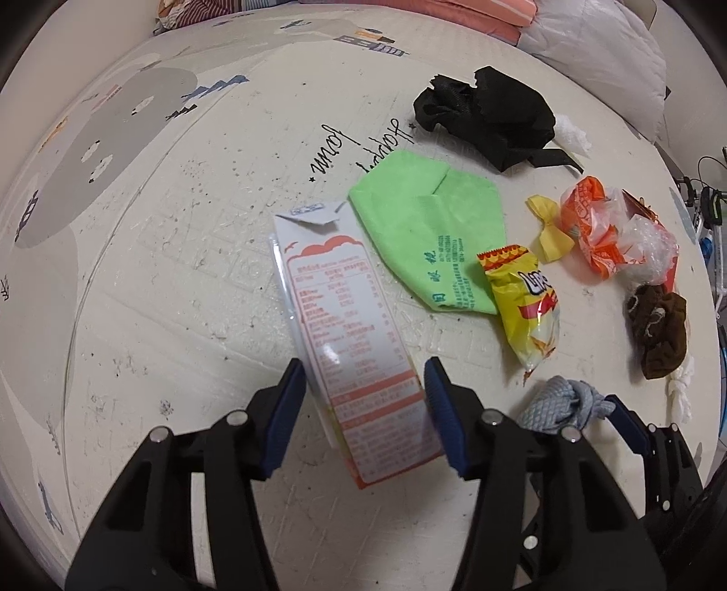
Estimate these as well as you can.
**Find the distance between the point at (222, 218) and the camera. (Unit: cm) A rough figure will do.**
16 centimeters

**What is the depth value of the point at (472, 303) (cm)? A rough figure will do.**
16 centimeters

**Compute the depth of the point at (439, 105) in camera coordinates. (Unit: cm) A rough figure will do.**
18 centimeters

**Camera distance of the point at (184, 265) (cm)? A rough figure will do.**
15 centimeters

